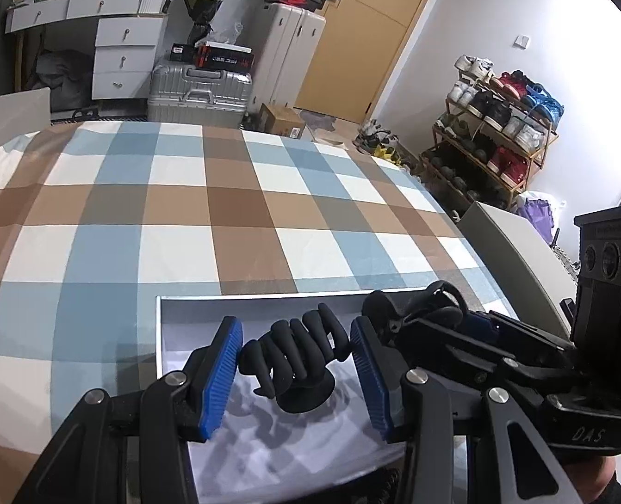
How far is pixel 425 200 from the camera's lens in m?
0.483

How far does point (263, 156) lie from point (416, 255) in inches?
9.53

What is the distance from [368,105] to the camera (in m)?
2.174

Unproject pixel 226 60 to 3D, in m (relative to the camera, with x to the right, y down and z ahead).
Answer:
(-0.357, -0.846, 1.006)

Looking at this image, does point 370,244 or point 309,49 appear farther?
point 309,49

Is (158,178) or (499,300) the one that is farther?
(499,300)

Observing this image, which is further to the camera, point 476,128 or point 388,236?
point 476,128

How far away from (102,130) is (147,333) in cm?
31.5

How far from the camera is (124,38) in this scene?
0.846 metres

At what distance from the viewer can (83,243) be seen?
0.178 m

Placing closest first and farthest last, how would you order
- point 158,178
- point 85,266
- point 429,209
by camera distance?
1. point 85,266
2. point 158,178
3. point 429,209

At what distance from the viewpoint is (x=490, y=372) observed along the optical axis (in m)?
0.083

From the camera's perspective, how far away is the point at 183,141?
33.3cm

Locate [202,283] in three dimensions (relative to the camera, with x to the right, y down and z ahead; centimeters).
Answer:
(-8.1, 2.4, 20.4)

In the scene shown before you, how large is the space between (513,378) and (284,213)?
260mm

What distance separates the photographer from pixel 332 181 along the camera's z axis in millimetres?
392

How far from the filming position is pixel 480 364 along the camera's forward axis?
0.087 m

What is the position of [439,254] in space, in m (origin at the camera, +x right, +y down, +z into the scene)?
(0.181, 0.003, 0.369)

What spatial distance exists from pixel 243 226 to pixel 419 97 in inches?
84.70

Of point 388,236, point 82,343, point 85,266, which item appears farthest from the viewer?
point 388,236

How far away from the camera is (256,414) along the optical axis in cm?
15.0

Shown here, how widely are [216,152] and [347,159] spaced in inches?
9.11

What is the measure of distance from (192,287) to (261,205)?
131 mm
